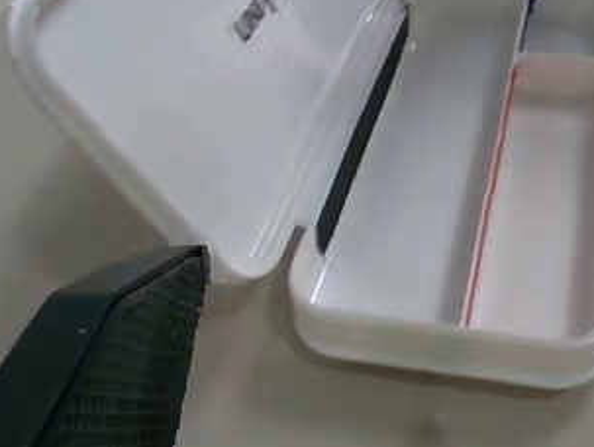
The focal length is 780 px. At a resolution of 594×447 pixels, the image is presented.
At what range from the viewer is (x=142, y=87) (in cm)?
19.4

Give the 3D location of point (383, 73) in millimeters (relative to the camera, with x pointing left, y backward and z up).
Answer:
(-32, -284, 55)

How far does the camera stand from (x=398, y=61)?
0.979 feet

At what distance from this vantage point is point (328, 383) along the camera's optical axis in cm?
19.9

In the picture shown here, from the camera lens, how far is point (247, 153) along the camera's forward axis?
0.221 m

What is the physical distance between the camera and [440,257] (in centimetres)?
22.0

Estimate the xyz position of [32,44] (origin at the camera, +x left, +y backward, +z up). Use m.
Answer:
(0.053, -0.168, 0.037)

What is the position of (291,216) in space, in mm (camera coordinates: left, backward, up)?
(1, -224, 2)

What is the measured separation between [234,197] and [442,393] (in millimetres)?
74

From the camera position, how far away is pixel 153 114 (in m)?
0.194

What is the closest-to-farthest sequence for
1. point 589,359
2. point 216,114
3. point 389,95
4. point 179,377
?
point 179,377
point 589,359
point 216,114
point 389,95

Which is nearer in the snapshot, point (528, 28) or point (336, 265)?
point (336, 265)

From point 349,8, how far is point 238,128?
0.090 m

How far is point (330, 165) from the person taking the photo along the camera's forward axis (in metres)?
0.244

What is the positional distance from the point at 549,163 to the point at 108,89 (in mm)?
138

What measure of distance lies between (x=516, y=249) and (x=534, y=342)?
5.5 centimetres

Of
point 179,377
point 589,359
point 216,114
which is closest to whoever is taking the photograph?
point 179,377

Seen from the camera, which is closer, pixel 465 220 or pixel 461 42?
pixel 465 220

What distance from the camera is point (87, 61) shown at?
0.594ft

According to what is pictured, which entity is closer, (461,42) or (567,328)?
(567,328)

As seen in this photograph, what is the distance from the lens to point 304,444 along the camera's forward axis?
0.618 feet

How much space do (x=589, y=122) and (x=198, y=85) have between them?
131 millimetres

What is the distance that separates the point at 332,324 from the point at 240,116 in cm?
6.8
